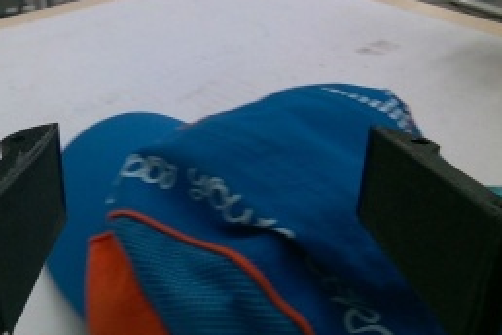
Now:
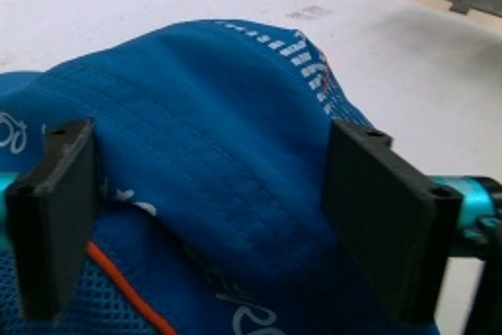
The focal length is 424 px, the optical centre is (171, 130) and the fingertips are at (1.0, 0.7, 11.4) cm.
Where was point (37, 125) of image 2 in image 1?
[187, 168]
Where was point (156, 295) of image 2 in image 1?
[292, 296]
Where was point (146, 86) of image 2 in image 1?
[278, 144]
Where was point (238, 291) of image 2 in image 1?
[351, 295]
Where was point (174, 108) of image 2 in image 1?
[301, 160]
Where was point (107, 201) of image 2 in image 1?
[247, 227]
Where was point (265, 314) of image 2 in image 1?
[371, 315]
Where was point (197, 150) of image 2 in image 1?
[321, 191]
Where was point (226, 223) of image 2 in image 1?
[345, 245]
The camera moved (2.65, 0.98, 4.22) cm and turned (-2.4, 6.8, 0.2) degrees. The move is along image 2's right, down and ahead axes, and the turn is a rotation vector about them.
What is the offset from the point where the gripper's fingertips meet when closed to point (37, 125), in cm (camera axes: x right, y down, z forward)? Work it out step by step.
Match in image 1: (187, 168)
Lens distortion: small
Without the rotation = (187, 168) rotated by (2.4, -6.8, -0.2) degrees = (137, 150)
Shift in x = 137 - 37 = 100 px
Pixels from centre = 137 - 171 = -34 px
Depth = (focal length * move right - pixels from centre * move ahead) / shift = (424 * 2.65 - (-34) * 4.22) / 100 = (1123.6 - (-143.48)) / 100 = 1267.08 / 100 = 12.7 cm
Right of the camera = (x - centre x) * depth / focal length = (37 - 171) * 12.7 / 424 = -4.0 cm
Down from the camera = (y - centre y) * depth / focal length = (125 - 130) * 12.7 / 424 = -0.1 cm
Offset = (right, down, depth) - fingertips = (-4.0, -0.1, 12.7) - (1.0, 0.7, 11.4) = (-5.0, -0.8, 1.3) cm
Would the fingertips close on that exact spot? maybe
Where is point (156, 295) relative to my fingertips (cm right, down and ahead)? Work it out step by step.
Match in image 1: (292, 296)
Lens distortion: small
Without the rotation = (292, 296) rotated by (2.4, -6.8, -0.2) degrees = (238, 272)
Shift in x = 238 - 156 = 82 px
Pixels from centre = 238 - 171 = 67 px
Depth = (focal length * move right - pixels from centre * move ahead) / shift = (424 * 2.65 - 67 * 4.22) / 82 = (1123.6 - 282.74) / 82 = 840.86 / 82 = 10.3 cm
Right of the camera = (x - centre x) * depth / focal length = (156 - 171) * 10.3 / 424 = -0.4 cm
Down from the camera = (y - centre y) * depth / focal length = (295 - 130) * 10.3 / 424 = 4.0 cm
Offset = (right, down, depth) - fingertips = (-0.4, 4.0, 10.3) - (1.0, 0.7, 11.4) = (-1.4, 3.3, -1.1) cm
Would the fingertips close on that exact spot? no
